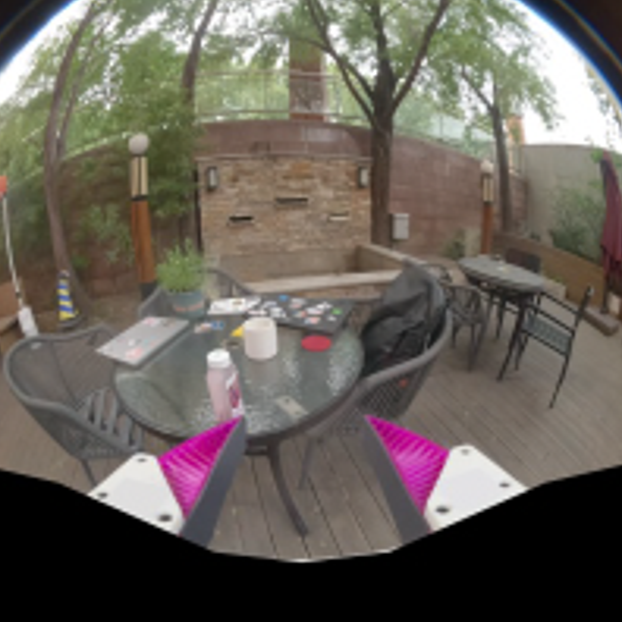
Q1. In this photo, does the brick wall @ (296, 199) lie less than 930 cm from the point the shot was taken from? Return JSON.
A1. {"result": true}

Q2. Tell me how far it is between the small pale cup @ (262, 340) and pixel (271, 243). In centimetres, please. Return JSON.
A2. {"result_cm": 341}

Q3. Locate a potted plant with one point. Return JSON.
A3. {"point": [183, 278]}

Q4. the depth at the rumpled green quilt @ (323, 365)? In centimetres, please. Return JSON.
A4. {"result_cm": null}

